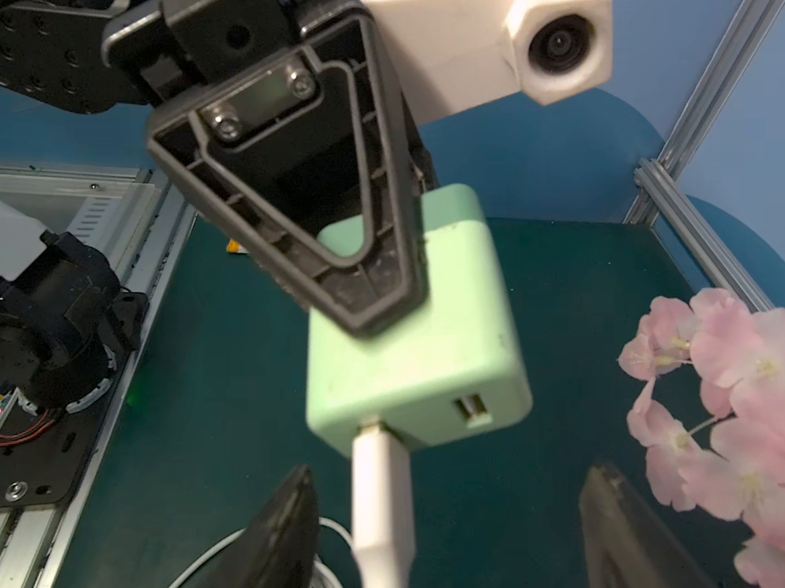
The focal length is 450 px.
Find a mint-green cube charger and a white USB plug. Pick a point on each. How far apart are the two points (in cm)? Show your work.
Mint-green cube charger: pixel (411, 362), depth ≈ 8.4 cm
White USB plug: pixel (382, 489), depth ≈ 8.0 cm
Gap across the image ≈ 2.0 cm
Depth gap = 8.4 - 8.0 = 0.4 cm
Distance = sqrt(gap across the image^2 + depth gap^2) = sqrt(2.0^2 + 0.4^2) = 2.0 cm
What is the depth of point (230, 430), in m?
0.427
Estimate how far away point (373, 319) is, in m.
0.087
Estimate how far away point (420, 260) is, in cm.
9.6
